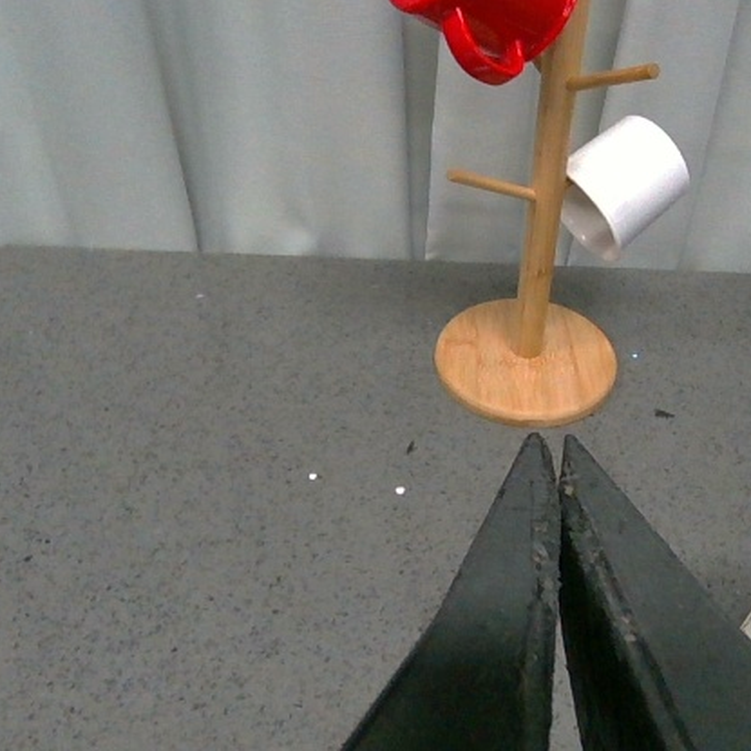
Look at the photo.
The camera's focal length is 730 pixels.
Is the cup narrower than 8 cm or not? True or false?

true

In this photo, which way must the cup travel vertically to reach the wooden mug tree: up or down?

down

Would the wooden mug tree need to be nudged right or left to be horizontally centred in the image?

left

